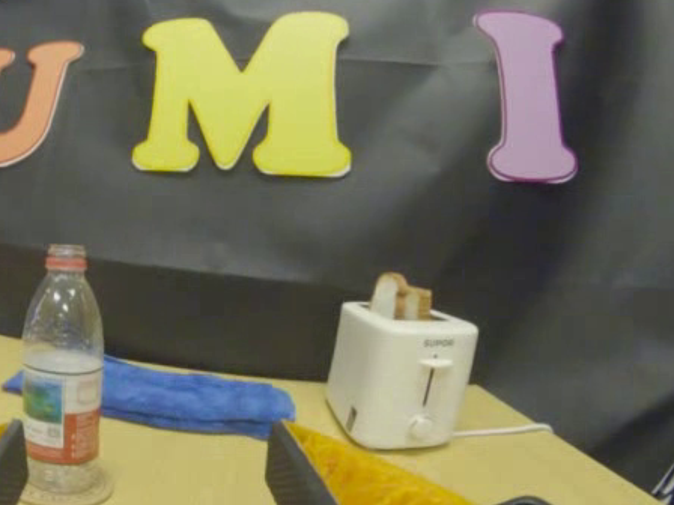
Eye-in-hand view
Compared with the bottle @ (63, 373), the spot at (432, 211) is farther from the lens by 39.4 centimeters.
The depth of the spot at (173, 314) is 71.1 centimeters.
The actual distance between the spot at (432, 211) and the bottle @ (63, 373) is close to 53.3 centimeters.
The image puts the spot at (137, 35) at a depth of 75.0 centimeters.
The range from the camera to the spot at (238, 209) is 70.5 centimeters.
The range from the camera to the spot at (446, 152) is 67.4 centimeters.
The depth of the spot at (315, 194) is 70.0 centimeters.
